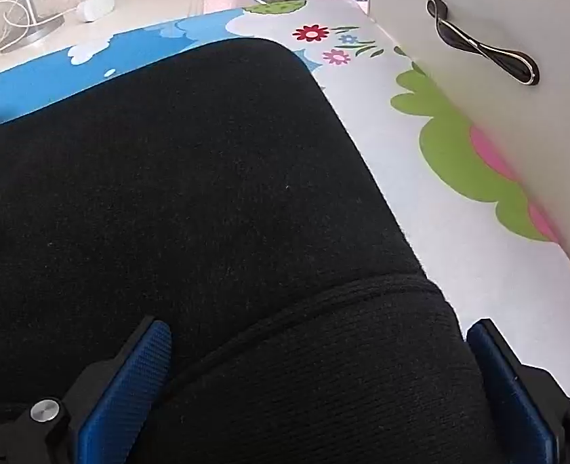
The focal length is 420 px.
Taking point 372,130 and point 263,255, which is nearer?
point 263,255

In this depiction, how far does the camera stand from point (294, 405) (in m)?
0.087

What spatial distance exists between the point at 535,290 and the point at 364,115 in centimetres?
16.1

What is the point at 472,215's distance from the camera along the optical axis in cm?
20.7

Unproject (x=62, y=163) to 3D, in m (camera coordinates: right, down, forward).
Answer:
(-0.102, -0.030, 0.170)

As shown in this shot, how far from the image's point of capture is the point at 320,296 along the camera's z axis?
0.337 ft

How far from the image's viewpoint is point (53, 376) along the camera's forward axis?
11.0cm

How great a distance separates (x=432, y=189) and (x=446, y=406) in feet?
0.530

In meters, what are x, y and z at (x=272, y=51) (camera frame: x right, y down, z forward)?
(-0.007, -0.087, 0.190)

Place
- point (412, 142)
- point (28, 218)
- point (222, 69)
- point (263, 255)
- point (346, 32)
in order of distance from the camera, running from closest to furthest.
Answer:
1. point (263, 255)
2. point (28, 218)
3. point (222, 69)
4. point (412, 142)
5. point (346, 32)

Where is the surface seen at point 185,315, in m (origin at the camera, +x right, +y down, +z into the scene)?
(-0.029, 0.024, 0.116)

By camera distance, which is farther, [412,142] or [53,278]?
[412,142]

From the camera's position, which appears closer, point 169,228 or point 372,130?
point 169,228

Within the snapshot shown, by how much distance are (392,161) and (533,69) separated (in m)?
0.099

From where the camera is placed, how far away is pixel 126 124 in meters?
0.177

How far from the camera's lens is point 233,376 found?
0.097 m

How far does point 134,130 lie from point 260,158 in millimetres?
67

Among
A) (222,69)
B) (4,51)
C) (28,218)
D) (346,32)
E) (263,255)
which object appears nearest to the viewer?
(263,255)

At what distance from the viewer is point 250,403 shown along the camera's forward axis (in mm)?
91

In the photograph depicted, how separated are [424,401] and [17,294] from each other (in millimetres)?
138

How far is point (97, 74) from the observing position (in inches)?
14.50

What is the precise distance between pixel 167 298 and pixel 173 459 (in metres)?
0.049

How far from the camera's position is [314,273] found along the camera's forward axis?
4.28 inches
